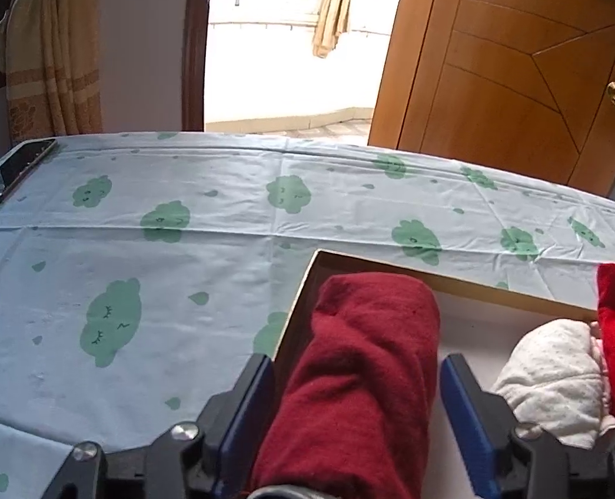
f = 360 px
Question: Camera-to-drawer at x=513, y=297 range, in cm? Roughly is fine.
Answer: 22 centimeters

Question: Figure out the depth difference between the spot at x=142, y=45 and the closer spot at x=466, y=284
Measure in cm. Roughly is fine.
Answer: 54 centimeters

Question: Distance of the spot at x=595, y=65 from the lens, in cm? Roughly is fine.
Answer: 58 centimeters

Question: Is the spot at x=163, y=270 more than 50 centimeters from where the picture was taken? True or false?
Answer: false

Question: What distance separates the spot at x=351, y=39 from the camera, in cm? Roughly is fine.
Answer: 234 centimeters

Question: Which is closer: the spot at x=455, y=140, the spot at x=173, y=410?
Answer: the spot at x=173, y=410

